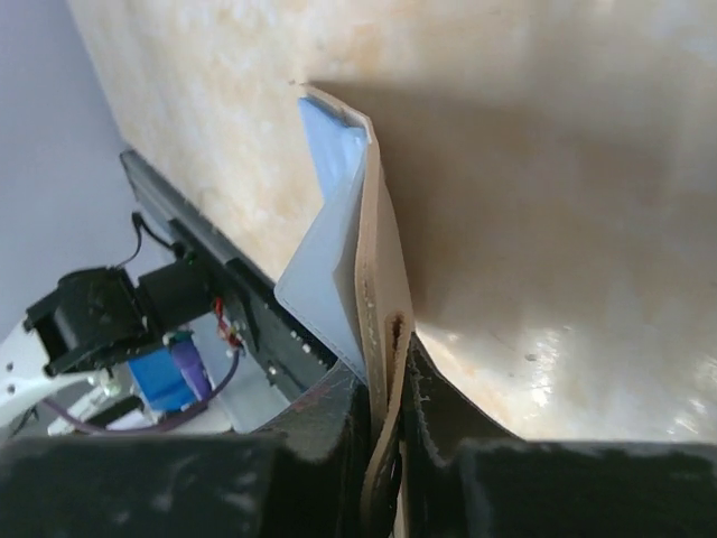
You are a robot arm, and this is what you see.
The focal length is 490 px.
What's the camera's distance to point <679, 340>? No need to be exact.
It's about 109 mm away.
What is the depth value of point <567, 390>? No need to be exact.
It's 150 mm away.
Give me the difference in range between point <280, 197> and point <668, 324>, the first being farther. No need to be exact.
The gap is 175 mm.
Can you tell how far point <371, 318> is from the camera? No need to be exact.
Depth: 108 mm.
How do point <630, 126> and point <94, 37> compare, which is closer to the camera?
Point <630, 126>.
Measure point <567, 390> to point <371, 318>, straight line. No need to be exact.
approx 81 mm
